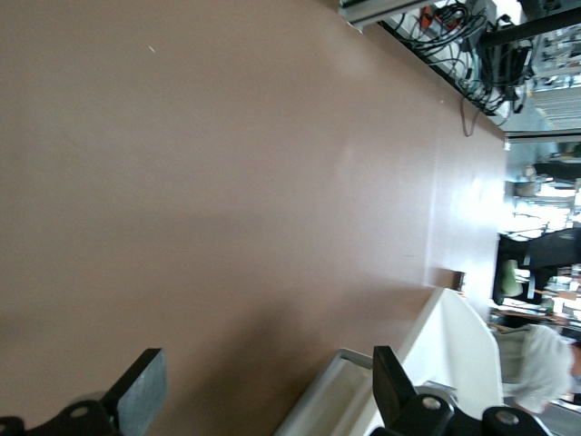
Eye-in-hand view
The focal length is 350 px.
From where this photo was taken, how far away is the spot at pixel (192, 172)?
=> ~39.2 centimetres
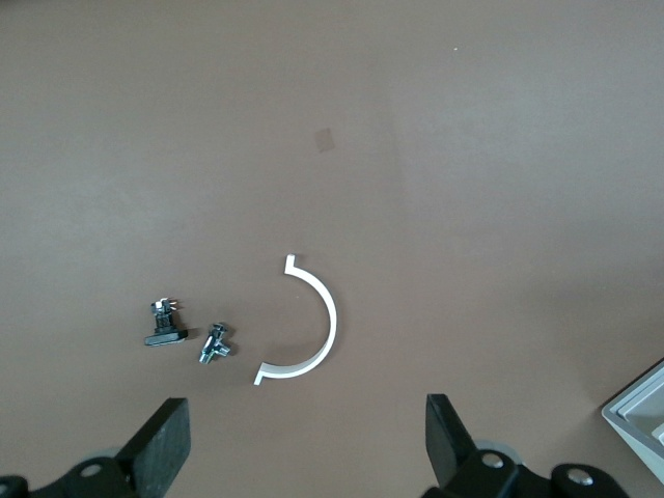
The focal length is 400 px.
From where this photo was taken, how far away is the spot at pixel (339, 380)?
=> ~59.4 centimetres
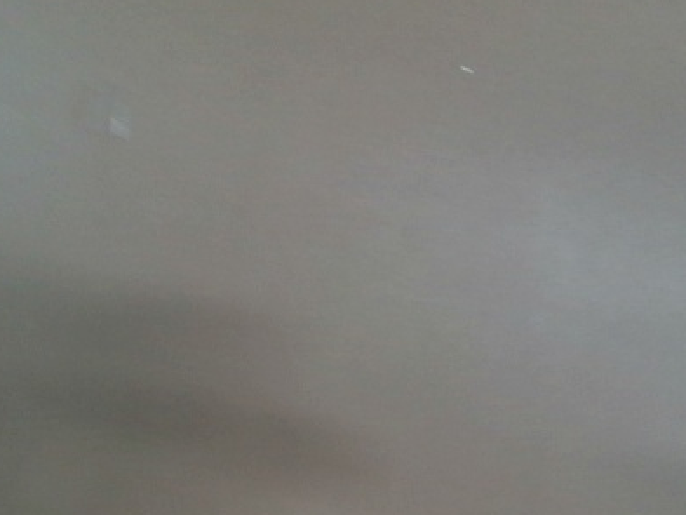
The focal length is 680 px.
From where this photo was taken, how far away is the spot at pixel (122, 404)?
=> ~40.7 centimetres
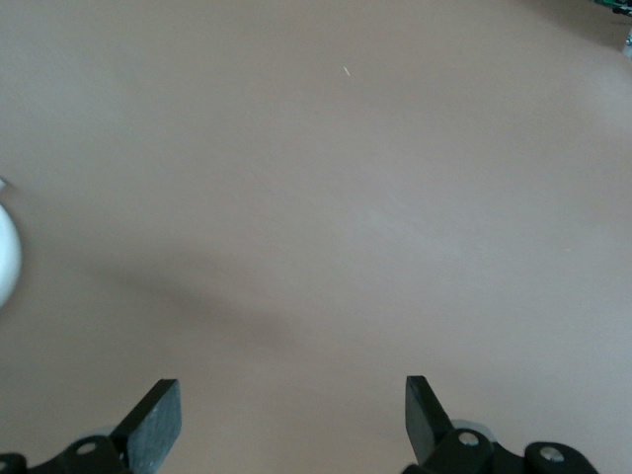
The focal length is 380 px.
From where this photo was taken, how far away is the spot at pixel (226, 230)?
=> ~39.7 centimetres
